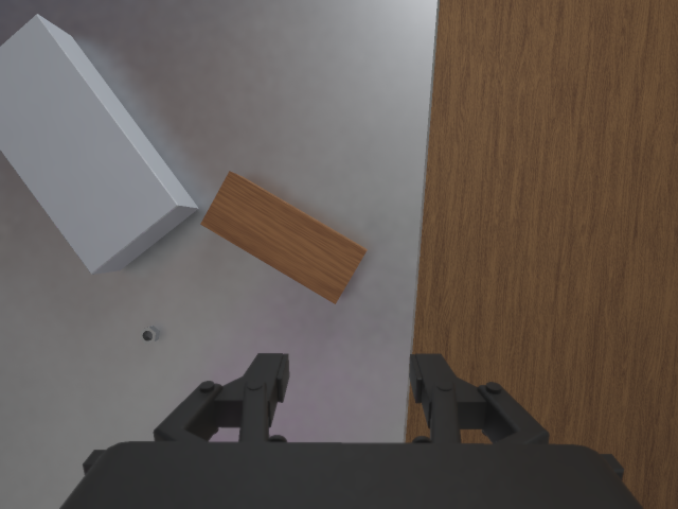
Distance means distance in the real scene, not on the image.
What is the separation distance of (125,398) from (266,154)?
0.235m

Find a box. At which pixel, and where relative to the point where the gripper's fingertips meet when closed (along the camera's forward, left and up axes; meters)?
(83, 151), offset (0.154, 0.191, 0.117)

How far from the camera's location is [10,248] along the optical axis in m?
0.362

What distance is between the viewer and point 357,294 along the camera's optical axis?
1.113ft

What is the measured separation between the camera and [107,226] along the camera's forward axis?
0.315 meters

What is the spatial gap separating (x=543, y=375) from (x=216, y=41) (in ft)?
3.207

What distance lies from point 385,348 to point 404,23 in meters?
0.251

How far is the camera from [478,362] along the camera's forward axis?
1.003 m

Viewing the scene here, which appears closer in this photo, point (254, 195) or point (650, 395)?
point (254, 195)

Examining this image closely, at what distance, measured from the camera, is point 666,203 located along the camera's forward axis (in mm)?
952

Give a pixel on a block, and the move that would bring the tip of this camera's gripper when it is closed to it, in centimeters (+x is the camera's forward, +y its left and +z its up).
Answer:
(283, 237), offset (15.0, 4.4, 5.4)

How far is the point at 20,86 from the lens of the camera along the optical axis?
1.035 feet

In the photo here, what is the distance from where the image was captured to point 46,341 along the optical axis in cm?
36.3

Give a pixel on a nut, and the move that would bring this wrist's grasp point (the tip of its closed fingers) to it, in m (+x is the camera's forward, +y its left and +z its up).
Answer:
(146, 337), offset (0.193, 0.162, -0.027)

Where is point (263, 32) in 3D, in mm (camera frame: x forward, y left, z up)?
(336, 59, 174)

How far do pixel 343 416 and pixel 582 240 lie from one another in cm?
84.8

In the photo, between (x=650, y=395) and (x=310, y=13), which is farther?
(x=650, y=395)

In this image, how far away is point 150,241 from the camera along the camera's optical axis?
340 mm

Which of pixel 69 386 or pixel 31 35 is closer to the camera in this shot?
pixel 31 35

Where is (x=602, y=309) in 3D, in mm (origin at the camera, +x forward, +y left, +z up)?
(974, -600, -124)
